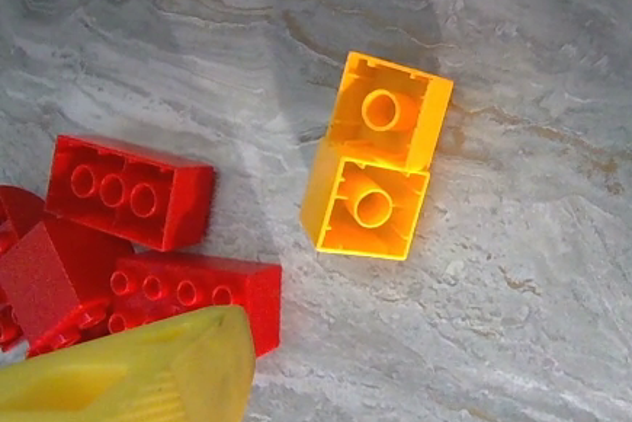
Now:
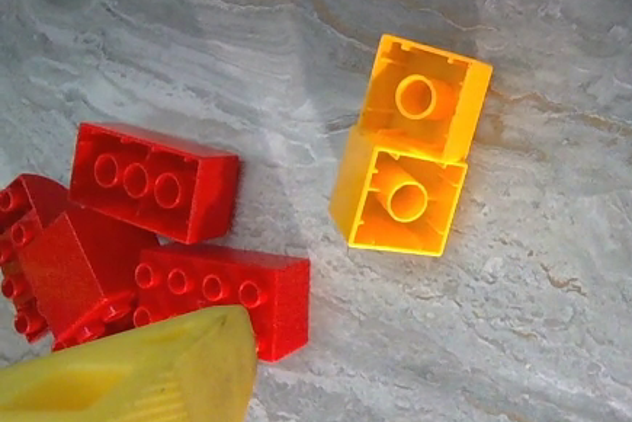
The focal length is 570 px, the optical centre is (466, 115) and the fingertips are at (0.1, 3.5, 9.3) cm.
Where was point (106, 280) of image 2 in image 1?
[82, 287]
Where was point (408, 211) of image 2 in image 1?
[374, 218]
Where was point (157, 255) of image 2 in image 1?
[133, 263]
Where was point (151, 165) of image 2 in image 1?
[128, 175]
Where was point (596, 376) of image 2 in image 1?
[550, 370]
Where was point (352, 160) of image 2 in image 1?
[321, 170]
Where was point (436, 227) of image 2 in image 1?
[401, 233]
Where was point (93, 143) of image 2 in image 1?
[70, 154]
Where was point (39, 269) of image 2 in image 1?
[15, 278]
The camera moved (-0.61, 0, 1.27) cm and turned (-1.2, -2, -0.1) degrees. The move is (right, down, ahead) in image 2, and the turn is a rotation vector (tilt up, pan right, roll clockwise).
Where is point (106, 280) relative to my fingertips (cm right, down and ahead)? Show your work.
In image 1: (82, 287)
Lens distortion: small
Without the rotation = (82, 287) rotated by (1.2, 2, 0.1) degrees = (112, 270)
Disparity in y = 270 - 280 = -10 px
Pixels from centre = 270 - 115 = 155 px
Depth = (focal length * move down - pixels from centre * move ahead) / disparity = (570 * 0 - 155 * 1.27) / (-10) = (0 - 196.85) / (-10) = -196.85 / (-10) = 19.7 cm
Right of the camera ~ -12.6 cm
Down from the camera ~ 5.8 cm
Offset = (right, down, depth) - fingertips = (-12.6, 5.8, 19.7) - (0.1, 3.5, 9.3) = (-12.7, 2.3, 10.4) cm
Between the fingers? no
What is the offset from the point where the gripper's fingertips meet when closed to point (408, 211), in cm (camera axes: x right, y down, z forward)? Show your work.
In image 1: (374, 218)
Lens distortion: small
Without the rotation = (374, 218) rotated by (1.2, 2, 0.1) degrees = (394, 205)
Disparity in x = 394 - 408 = -14 px
Pixels from centre = 394 - 466 = -72 px
Depth = (focal length * move right - pixels from centre * move ahead) / disparity = (570 * (-0.61) - (-72) * 1.27) / (-14) = (-347.7 - (-91.44)) / (-14) = -256.26 / (-14) = 18.3 cm
Right of the camera = (x - centre x) * depth / focal length = (408 - 466) * 18.3 / 570 = -1.9 cm
Down from the camera = (y - centre y) * depth / focal length = (211 - 115) * 18.3 / 570 = 3.1 cm
Offset = (right, down, depth) - fingertips = (-1.9, 3.1, 18.3) - (0.1, 3.5, 9.3) = (-2.0, -0.4, 9.0) cm
Between the fingers? no
